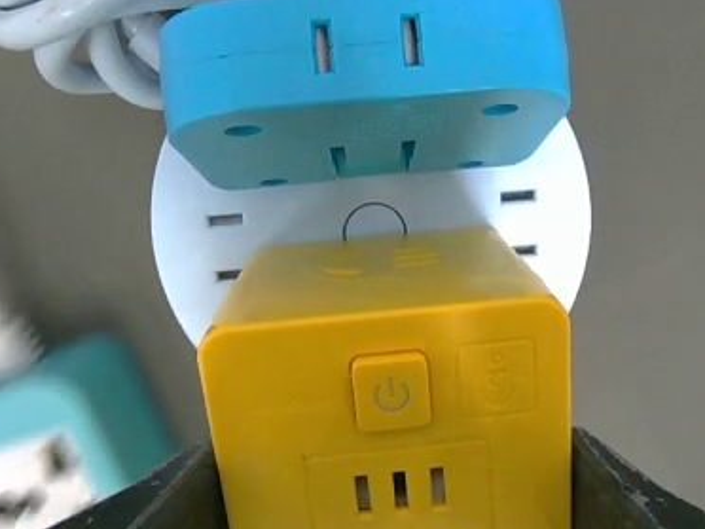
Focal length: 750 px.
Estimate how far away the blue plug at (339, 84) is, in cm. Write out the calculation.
Real size: about 6.6 cm
Endpoints: (166, 100), (568, 64)
Size in pixels = sqrt((568 - 166)^2 + (100 - 64)^2) = 404 px
Depth = focal length * real size / size in pixels = 750 * 6.6 / 404 = 12.3 cm
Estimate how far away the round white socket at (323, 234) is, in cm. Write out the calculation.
Real size: about 10.0 cm
Endpoints: (152, 244), (589, 221)
Size in pixels = sqrt((589 - 152)^2 + (244 - 221)^2) = 438 px
Depth = focal length * real size / size in pixels = 750 * 10.0 / 438 = 17.1 cm
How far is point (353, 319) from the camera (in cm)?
11.4
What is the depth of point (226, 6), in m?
0.116
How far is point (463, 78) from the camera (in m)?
0.118
